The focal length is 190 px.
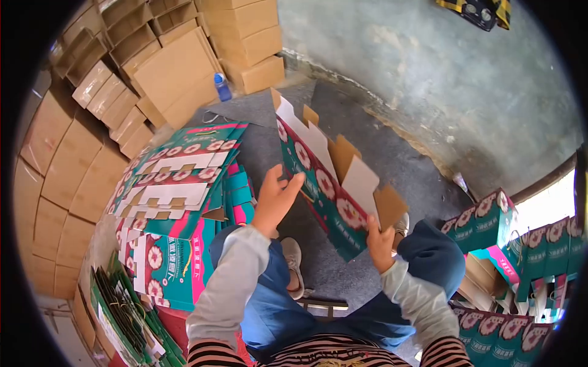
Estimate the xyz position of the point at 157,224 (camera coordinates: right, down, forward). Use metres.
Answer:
(-0.475, 0.108, 0.481)

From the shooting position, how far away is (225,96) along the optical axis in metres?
0.956

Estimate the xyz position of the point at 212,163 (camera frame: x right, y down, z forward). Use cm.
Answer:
(-32.7, -10.6, 63.6)

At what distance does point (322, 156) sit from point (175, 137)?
2.986 ft

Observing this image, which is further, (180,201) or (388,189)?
(180,201)

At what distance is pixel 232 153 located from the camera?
698 mm

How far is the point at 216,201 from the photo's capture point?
545mm

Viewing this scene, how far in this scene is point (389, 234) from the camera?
33.5 cm

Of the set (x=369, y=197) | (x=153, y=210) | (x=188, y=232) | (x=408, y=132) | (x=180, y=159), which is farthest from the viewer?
(x=408, y=132)

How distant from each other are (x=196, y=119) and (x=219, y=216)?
29.64 inches

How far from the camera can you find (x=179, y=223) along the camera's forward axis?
1.534 ft

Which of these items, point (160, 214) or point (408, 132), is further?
point (408, 132)

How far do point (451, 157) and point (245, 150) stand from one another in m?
1.135

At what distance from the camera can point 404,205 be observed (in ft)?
0.926

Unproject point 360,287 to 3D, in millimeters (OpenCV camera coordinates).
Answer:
(244, 395, 681)

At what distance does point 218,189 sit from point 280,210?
0.368 m

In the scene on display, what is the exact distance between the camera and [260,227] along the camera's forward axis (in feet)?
0.928

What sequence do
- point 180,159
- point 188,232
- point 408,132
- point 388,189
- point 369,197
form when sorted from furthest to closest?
point 408,132 > point 180,159 > point 188,232 > point 369,197 > point 388,189

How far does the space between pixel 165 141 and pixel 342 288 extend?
1.179 metres

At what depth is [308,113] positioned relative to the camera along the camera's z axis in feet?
1.349

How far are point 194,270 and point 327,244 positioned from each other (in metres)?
0.528

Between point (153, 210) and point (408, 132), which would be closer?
point (153, 210)

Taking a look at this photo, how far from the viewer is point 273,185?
1.045ft
